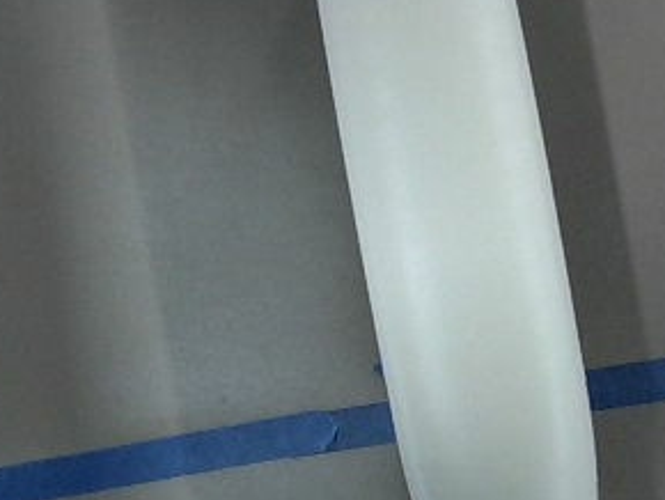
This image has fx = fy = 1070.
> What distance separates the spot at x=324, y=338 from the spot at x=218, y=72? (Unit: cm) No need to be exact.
7cm
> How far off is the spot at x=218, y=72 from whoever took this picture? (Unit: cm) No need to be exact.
26cm
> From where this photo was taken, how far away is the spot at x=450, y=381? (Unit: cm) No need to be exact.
20cm
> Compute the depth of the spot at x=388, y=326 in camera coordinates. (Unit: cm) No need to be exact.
20cm
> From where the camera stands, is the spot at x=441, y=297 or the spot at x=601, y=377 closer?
the spot at x=441, y=297
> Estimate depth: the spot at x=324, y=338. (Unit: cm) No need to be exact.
26cm
